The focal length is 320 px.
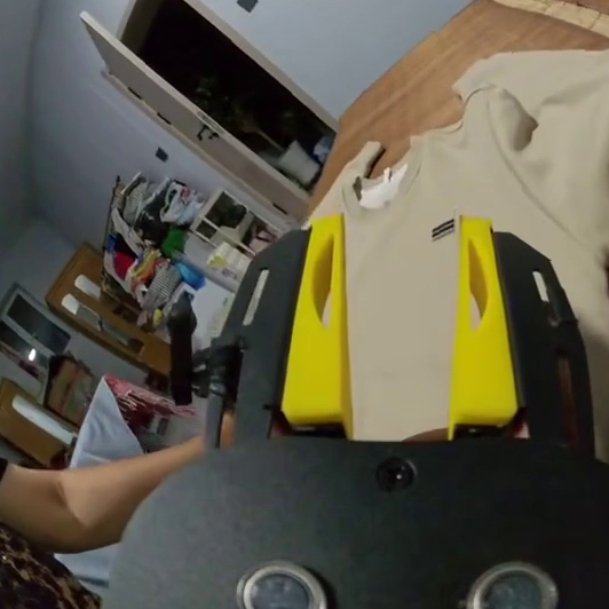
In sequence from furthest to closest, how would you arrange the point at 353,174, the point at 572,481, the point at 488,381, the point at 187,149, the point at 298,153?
the point at 298,153 > the point at 187,149 > the point at 353,174 > the point at 488,381 > the point at 572,481

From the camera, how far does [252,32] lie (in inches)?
63.07

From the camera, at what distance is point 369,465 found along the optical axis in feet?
0.17

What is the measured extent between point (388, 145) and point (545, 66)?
42.0 cm

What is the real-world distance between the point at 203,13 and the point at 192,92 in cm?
106.1

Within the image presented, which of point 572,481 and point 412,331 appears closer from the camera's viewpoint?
point 572,481

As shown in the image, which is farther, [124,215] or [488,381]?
[124,215]

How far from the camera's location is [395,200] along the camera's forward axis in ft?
1.68

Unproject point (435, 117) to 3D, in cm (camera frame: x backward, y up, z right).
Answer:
(-55.2, 38.9, 25.9)

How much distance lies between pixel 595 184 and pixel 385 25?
1.86 m

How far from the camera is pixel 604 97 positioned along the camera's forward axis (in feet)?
0.59

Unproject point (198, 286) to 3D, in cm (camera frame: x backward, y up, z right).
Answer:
(-285.3, 12.8, -93.7)

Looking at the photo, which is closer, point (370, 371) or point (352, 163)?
point (370, 371)

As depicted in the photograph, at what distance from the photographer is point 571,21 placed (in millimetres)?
284

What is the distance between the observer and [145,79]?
1.75 m

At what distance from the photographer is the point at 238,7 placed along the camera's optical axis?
147.8 cm

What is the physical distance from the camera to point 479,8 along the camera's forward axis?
2.244 ft

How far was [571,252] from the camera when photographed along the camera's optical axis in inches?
7.73

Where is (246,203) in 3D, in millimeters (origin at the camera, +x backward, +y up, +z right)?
(-2864, 886, -554)

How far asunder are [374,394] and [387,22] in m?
1.93

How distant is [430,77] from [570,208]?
0.76m

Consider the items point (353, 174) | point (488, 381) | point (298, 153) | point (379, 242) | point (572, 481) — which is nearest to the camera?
point (572, 481)

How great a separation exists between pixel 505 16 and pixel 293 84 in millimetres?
1587
